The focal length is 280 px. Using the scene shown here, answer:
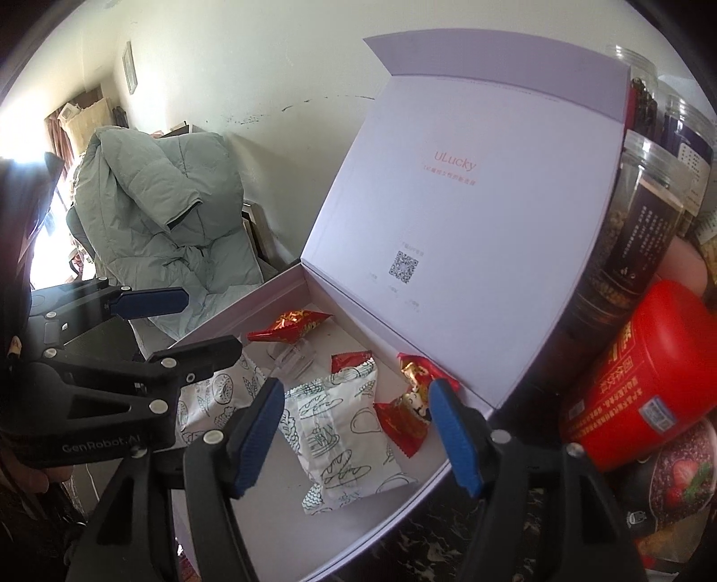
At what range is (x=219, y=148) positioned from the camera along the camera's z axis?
23.70 inches

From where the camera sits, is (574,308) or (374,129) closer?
(574,308)

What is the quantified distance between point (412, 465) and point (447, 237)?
0.171m

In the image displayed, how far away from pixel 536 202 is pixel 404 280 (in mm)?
110

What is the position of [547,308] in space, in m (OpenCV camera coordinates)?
(0.114, -0.001, 0.135)

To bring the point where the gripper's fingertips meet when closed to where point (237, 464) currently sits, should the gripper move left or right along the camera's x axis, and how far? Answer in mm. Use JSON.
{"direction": "left", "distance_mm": 35}

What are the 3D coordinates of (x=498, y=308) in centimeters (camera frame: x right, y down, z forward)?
(8.8, -0.1, 15.6)

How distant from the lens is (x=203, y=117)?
62.7cm

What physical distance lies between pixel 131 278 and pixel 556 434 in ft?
2.604

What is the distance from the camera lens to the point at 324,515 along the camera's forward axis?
0.164m

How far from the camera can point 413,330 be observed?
195 millimetres

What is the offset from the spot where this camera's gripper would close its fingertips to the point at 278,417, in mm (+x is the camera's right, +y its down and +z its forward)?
(-32, 7, -28)

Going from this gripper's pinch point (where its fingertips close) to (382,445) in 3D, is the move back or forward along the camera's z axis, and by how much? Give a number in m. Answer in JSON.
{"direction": "forward", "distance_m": 0.033}

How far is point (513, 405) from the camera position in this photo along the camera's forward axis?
0.209 meters

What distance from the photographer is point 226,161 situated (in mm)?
617

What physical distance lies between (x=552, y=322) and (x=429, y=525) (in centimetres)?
16.6

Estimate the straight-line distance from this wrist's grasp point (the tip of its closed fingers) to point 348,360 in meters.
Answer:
0.123

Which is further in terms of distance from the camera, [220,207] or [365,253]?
[220,207]

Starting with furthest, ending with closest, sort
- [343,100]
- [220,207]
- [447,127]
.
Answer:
[220,207] > [343,100] > [447,127]

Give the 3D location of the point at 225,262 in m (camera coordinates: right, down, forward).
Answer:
(-0.376, -0.137, 0.722)

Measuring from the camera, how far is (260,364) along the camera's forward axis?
25.0 centimetres

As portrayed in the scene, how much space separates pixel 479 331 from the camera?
164 millimetres

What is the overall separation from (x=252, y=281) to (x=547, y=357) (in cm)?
72.2

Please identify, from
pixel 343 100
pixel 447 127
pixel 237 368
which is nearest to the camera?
pixel 447 127

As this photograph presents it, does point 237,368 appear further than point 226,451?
Yes

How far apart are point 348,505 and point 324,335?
0.164m

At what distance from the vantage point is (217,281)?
707mm
